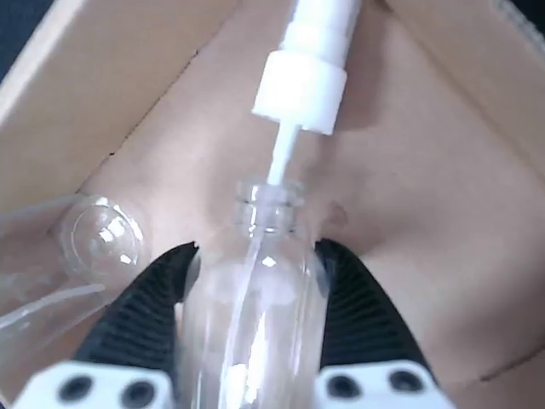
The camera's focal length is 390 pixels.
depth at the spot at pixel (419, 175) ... 5.0 in
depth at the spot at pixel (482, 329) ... 5.2 in
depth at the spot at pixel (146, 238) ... 6.3 in
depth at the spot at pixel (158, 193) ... 6.1 in
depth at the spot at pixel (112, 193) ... 6.3 in
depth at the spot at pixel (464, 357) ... 5.4 in
